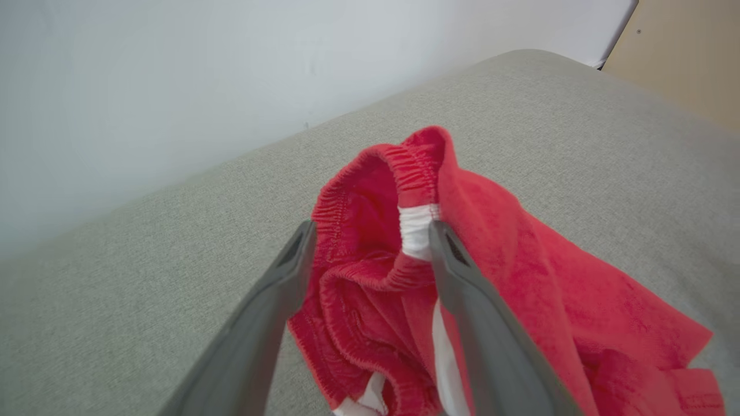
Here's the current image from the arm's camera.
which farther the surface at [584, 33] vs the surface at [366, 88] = The surface at [584, 33]
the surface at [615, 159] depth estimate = 281 mm
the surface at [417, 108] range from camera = 347 mm
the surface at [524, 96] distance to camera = 362 mm
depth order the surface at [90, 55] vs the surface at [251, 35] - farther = The surface at [251, 35]
